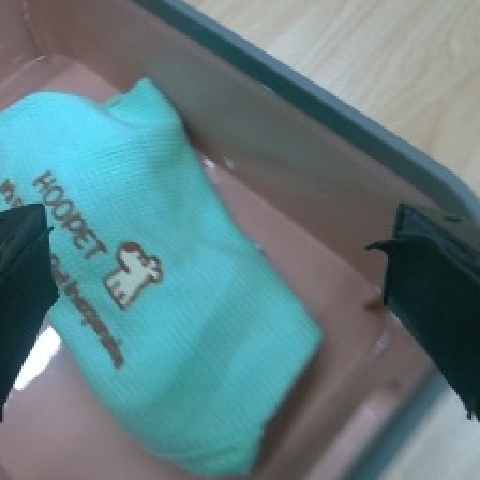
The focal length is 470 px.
<question>Does the width of the mint-green waffle-knit cloth seen at (185, 326) exceed 40 millimetres? Yes or no?</question>
<answer>yes</answer>
<question>I'm curious how long the mint-green waffle-knit cloth seen at (185, 326) is. I need it in millimeters.</question>
<answer>I'd guess 182 millimetres.</answer>
<question>What distance is the mint-green waffle-knit cloth seen at (185, 326) from the camera at? I need it in millimeters.</question>
<answer>Close to 182 millimetres.</answer>
